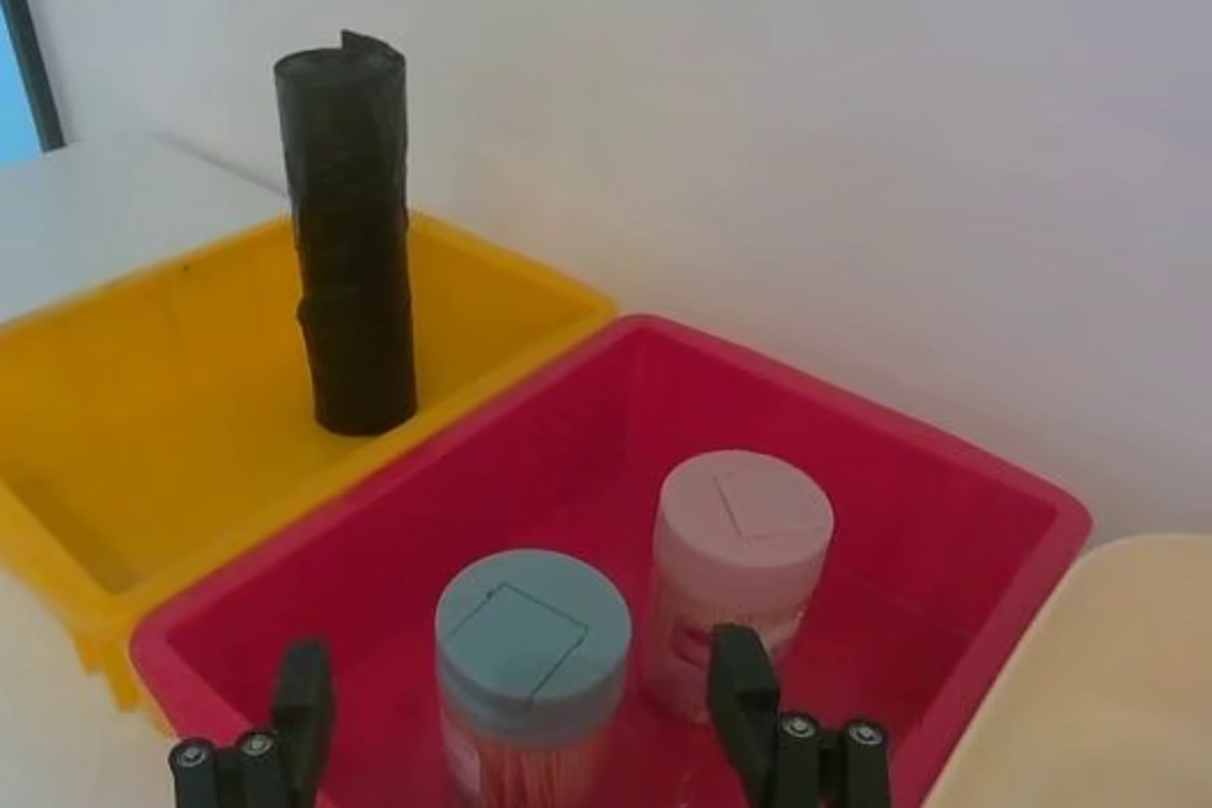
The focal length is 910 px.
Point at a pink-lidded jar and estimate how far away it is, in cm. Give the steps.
Location: (742, 575)
Edge pixels: (656, 576), (808, 599)
Apparent span = sqrt((808 - 656)**2 + (599 - 576)**2) = 154 px
Real span ~ 4.2 cm
Depth = focal length * real span / apparent span = 910 * 4.2 / 154 = 24.8 cm
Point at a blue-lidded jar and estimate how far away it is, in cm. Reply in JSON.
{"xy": [531, 676], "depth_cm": 20.8}
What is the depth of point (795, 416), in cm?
32.3
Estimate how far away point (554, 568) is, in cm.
23.3
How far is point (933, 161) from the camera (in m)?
0.321
